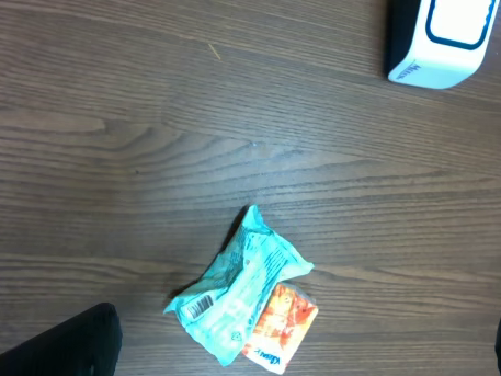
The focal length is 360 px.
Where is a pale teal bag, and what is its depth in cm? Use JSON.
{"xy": [217, 307], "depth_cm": 32.0}
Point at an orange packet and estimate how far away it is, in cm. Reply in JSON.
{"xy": [291, 312], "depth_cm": 34.1}
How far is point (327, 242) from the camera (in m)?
0.383
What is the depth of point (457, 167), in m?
0.435
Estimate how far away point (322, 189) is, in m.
0.381
